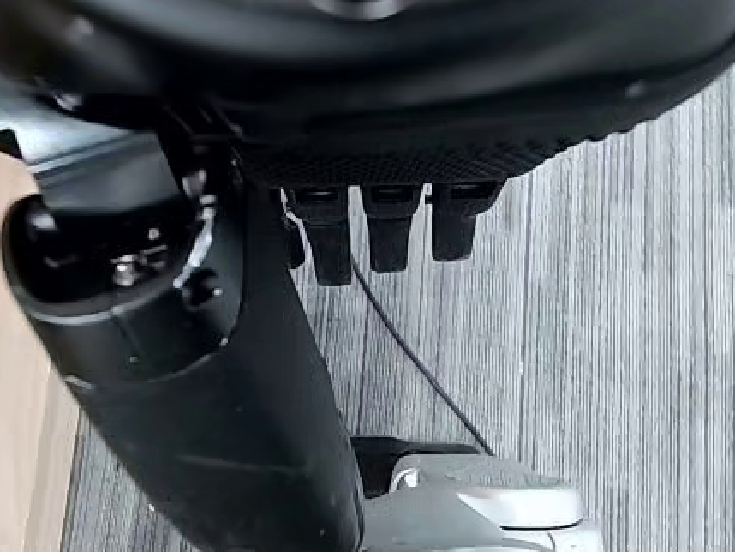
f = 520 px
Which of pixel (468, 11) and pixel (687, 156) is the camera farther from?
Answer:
The farther one is pixel (687, 156).
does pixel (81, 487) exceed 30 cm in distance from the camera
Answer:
Yes
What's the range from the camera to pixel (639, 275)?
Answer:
The camera is 56.8 cm from pixel (639, 275).
